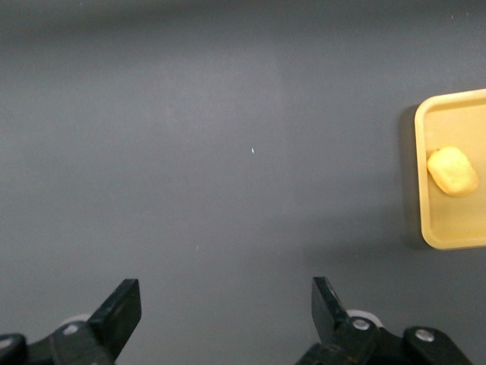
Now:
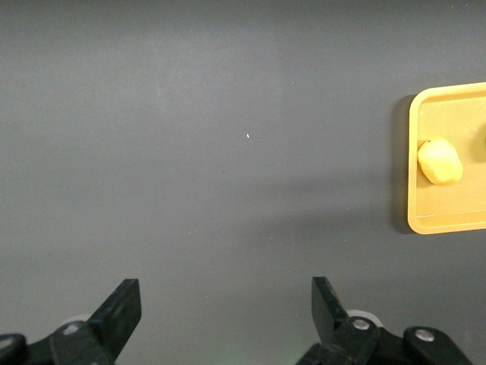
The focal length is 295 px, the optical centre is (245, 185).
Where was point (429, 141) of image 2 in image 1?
[438, 149]
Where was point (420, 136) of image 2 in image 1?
[428, 145]
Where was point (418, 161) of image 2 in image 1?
[429, 171]
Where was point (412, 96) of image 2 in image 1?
[417, 105]
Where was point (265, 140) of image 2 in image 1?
[270, 154]
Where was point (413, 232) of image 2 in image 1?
[429, 247]
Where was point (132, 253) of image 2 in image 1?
[142, 268]
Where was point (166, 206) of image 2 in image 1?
[175, 221]
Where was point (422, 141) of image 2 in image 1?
[431, 150]
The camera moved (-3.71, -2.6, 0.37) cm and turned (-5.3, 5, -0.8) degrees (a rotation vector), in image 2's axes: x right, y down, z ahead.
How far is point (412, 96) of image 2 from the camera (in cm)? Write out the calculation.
Match in image 1: (417, 105)
Lens distortion: small
Corrected for the turn = (417, 105) rotated by (5.3, -5, 0.8) degrees = (390, 82)
Shift in x = 390 − 412 = -22 px
Pixels from centre = 390 − 245 = 145 px
Depth = (focal length × move right − pixels from centre × move ahead) / shift = (295 × (-3.71) − 145 × 0.37) / (-22) = (-1094.45 − 53.65) / (-22) = -1148.1 / (-22) = 52.2 cm
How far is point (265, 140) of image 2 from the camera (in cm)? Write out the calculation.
Match in image 1: (270, 154)
Lens distortion: small
Corrected for the turn = (270, 154) rotated by (5.3, -5, 0.8) degrees = (245, 126)
Shift in x = 245 − 265 = -20 px
Pixels from centre = 245 − 245 = 0 px
Depth = (focal length × move right − pixels from centre × move ahead) / shift = (295 × (-3.71) − 0 × 0.37) / (-20) = (-1094.45 − 0) / (-20) = -1094.45 / (-20) = 54.7 cm
